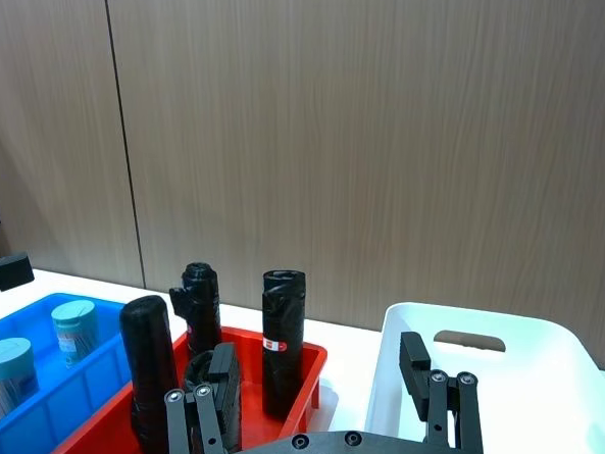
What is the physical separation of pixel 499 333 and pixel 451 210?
166mm

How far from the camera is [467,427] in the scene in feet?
0.392

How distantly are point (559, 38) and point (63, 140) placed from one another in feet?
2.464

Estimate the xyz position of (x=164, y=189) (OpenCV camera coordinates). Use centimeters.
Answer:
(-22.8, -6.3, 66.8)

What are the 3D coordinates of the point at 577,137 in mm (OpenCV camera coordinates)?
(321, -105, 458)

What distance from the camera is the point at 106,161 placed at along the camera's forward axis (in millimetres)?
686

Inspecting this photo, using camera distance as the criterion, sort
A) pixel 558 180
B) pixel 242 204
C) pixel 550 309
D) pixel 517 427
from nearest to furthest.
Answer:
1. pixel 517 427
2. pixel 558 180
3. pixel 550 309
4. pixel 242 204

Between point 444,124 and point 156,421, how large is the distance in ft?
1.516

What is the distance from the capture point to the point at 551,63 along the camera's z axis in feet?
1.461

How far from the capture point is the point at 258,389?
0.491 meters

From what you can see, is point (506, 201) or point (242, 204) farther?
point (242, 204)

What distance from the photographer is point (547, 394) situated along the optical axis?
431mm

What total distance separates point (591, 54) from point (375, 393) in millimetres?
428

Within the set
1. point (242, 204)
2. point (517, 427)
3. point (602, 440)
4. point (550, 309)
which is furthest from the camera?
point (242, 204)

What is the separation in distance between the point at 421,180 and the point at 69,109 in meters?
0.585

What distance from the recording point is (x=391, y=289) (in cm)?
59.5

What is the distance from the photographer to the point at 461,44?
1.539ft

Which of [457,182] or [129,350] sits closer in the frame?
[129,350]

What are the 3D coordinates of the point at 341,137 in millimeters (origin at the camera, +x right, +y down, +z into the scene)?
(53, -123, 550)

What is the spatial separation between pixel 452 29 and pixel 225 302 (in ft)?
1.746

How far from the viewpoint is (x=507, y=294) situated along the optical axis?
0.540m

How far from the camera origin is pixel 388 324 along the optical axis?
1.461 feet

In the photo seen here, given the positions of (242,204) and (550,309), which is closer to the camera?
(550,309)
